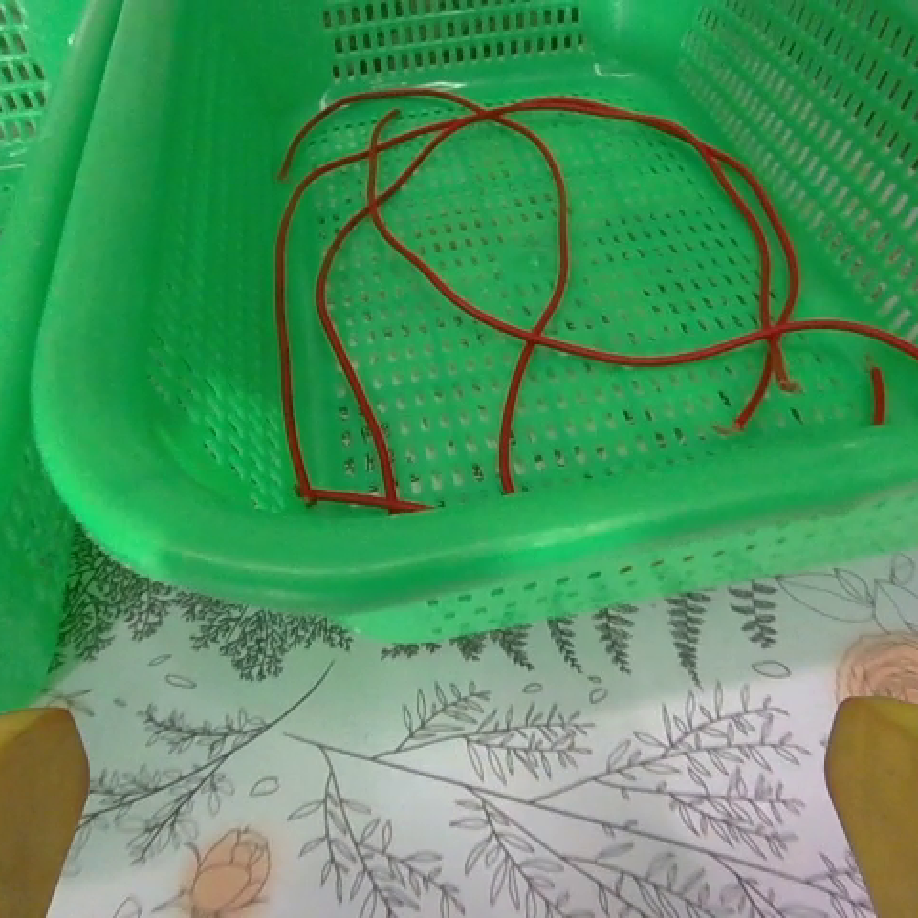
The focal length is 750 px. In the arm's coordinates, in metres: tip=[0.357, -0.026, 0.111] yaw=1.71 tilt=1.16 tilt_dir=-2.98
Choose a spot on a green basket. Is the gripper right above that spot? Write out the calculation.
Green basket: at (894, 129)
Where the gripper would land: (481, 901)
Offset right in the image ~ 0.148 m
Offset up in the image ~ 0.208 m
Image right, in the arm's axes = (cos(yaw), sin(yaw)) = (cos(1.71), sin(1.71)) = (-0.139, 0.990)
Image up, in the arm's axes = (-sin(yaw), cos(yaw)) = (-0.990, -0.139)
Move = offset right * image right + offset up * image up = 0.148 * (-0.139, 0.990) + 0.208 * (-0.990, -0.139) = (-0.226, 0.118) m
New position = tip + move = (0.357, -0.026) + (-0.226, 0.118) = (0.131, 0.092) m
Length of the move = sqrt((-0.226)**2 + 0.118**2) = 0.255 m
Lined up (within 0.02 m)? 0.255 >= 0.02, so no
